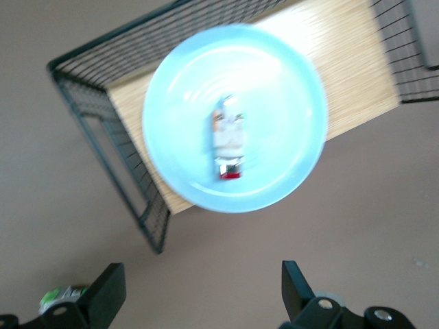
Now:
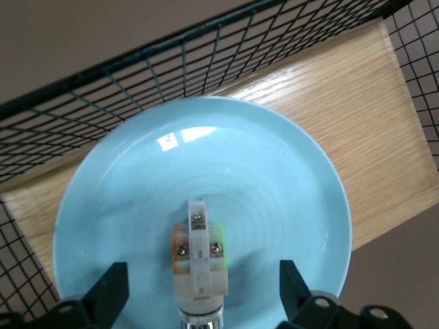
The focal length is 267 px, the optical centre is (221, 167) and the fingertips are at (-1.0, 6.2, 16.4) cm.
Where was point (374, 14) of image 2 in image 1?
out of view
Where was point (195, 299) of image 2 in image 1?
[226, 147]
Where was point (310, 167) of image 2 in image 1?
[302, 76]
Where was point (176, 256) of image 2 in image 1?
[215, 121]
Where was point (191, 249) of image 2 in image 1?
[224, 116]
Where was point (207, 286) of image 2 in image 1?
[233, 139]
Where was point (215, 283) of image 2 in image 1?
[238, 138]
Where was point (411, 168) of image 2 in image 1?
[375, 82]
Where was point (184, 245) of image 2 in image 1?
[219, 116]
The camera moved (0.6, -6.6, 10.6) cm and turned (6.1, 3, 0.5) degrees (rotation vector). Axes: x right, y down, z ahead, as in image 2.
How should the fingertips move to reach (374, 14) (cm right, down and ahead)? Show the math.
Same point in image 1: out of view, so can't triangulate
Depth: about 18.8 cm
Right of the camera: about 10.9 cm
Down from the camera: about -10.9 cm
Offset = (right, down, depth) - fingertips = (10.9, -10.9, 18.8) - (-1.0, 6.2, 16.4) = (11.9, -17.1, 2.4) cm
Between the fingers? no
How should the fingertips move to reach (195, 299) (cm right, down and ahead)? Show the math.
Same point in image 1: (226, 147)
Lens distortion: small
With the camera's turn undone = (226, 147) rotated by (-6.1, -3, -0.5) degrees = (212, 175)
Shift in y = 175 - 299 = -124 px
Pixels from centre = 175 - 167 = 8 px
Depth = (focal length * move down - pixels from centre * move ahead) / shift = (267 * (-6.6) - 8 * 10.6) / (-124) = (-1762.2 - 84.8) / (-124) = -1847 / (-124) = 14.9 cm
Right of the camera = (x - centre x) * depth / focal length = (195 - 221) * 14.9 / 267 = -1.5 cm
Down from the camera = (y - centre y) * depth / focal length = (299 - 167) * 14.9 / 267 = 7.4 cm
Offset = (right, down, depth) - fingertips = (-1.5, 7.4, 14.9) - (-1.0, 6.2, 16.4) = (-0.5, 1.2, -1.5) cm
Between the fingers? yes
